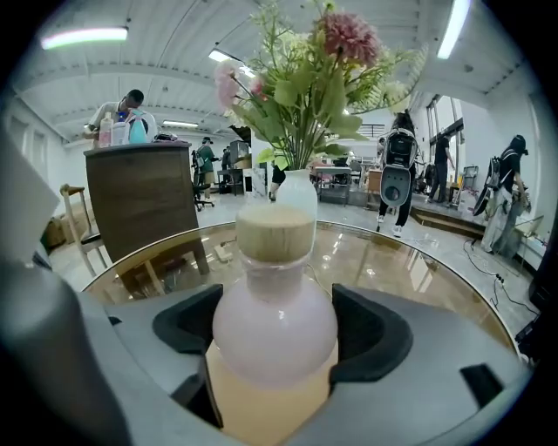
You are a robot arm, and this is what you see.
the white vase at column 295, row 187 observed depth: 0.16 m.
point column 395, row 216 observed depth: 1.87 m.
point column 268, row 183 observed depth: 3.60 m.
point column 227, row 209 observed depth: 2.34 m.
point column 221, row 211 observed depth: 2.24 m.
point column 375, row 208 observed depth: 2.19 m.
